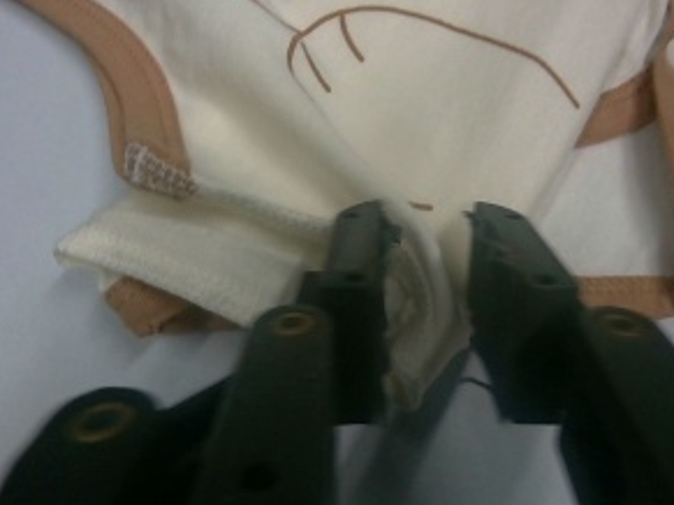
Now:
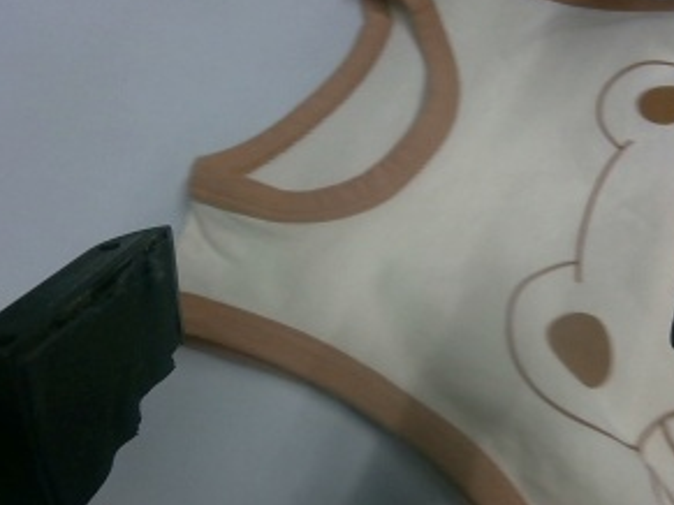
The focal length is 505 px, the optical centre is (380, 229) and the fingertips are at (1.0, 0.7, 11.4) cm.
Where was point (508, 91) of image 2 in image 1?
out of view
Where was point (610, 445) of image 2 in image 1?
[257, 15]
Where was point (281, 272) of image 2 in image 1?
out of view
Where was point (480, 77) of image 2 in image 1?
out of view
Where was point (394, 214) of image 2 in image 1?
out of view
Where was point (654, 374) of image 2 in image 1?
out of view
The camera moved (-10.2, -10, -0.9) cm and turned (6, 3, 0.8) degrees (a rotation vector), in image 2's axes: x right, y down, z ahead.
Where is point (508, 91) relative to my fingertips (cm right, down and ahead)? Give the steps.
In image 1: out of view, so can't triangulate
Depth ≈ 19.8 cm
Right of the camera = (x − centre x) × depth ÷ focal length = (508 − 380) × 19.8 ÷ 505 = 5.0 cm
Down from the camera = (y − centre y) × depth ÷ focal length = (91 − 229) × 19.8 ÷ 505 = -5.4 cm
Offset = (right, down, depth) − fingertips = (5.0, -5.4, 19.8) − (1.0, 0.7, 11.4) = (4.0, -6.1, 8.4) cm
Between the fingers? no
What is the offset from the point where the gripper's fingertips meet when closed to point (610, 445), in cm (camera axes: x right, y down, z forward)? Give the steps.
In image 1: (257, 15)
Lens distortion: small
Without the rotation = (257, 15) rotated by (-6, -3, -0.8) degrees = (231, 74)
Shift in x = 231 − 610 = -379 px
Pixels from centre = 231 − 380 = -149 px
Depth = (focal length × move right − pixels from centre × move ahead) ÷ shift = (505 × (-10.2) − (-149) × (-0.9)) ÷ (-379) = (-5151 − 134.1) ÷ (-379) = -5285.1 ÷ (-379) = 13.9 cm
Right of the camera = (x − centre x) × depth ÷ focal length = (610 − 380) × 13.9 ÷ 505 = 6.3 cm
Down from the camera = (y − centre y) × depth ÷ focal length = (445 − 229) × 13.9 ÷ 505 = 5.9 cm
Offset = (right, down, depth) − fingertips = (6.3, 5.9, 13.9) − (1.0, 0.7, 11.4) = (5.3, 5.2, 2.5) cm
Between the fingers? no
